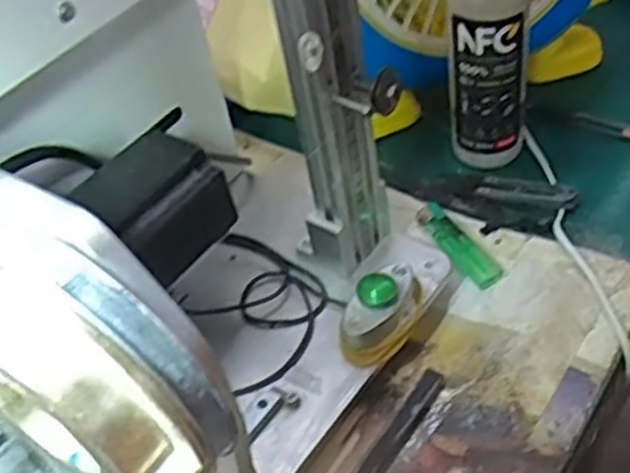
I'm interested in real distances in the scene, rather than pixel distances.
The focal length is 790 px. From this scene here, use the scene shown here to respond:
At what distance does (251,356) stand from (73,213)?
0.656 feet

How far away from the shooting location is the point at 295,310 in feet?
1.553

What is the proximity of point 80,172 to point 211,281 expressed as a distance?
104mm

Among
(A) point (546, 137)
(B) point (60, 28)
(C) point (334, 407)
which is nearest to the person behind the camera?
(B) point (60, 28)

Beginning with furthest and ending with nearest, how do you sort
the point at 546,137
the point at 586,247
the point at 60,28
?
the point at 546,137 > the point at 586,247 > the point at 60,28

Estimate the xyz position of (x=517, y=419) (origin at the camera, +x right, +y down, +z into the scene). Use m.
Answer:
(0.111, 0.100, 0.419)

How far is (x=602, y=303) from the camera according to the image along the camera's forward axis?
451mm

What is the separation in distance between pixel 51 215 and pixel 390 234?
0.266 metres

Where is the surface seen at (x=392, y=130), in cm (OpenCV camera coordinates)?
(5.8, -7.7, 58.9)

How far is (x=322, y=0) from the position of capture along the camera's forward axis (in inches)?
14.74

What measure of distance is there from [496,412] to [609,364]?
0.070 metres

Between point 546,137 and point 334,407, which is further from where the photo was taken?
point 546,137

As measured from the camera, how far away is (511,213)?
0.526 m

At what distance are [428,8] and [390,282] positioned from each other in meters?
0.201

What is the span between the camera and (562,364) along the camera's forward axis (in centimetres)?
42.9

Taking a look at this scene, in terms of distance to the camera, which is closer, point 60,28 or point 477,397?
point 60,28

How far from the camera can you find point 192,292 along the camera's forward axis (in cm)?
49.6

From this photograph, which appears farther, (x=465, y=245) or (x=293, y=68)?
(x=465, y=245)

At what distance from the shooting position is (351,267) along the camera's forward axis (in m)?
0.489

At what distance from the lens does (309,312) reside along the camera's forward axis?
46.9 cm

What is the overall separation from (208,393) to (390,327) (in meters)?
0.181

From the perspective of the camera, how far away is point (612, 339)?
43.3 centimetres

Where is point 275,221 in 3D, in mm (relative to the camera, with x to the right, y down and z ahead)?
(-25, -9, 536)
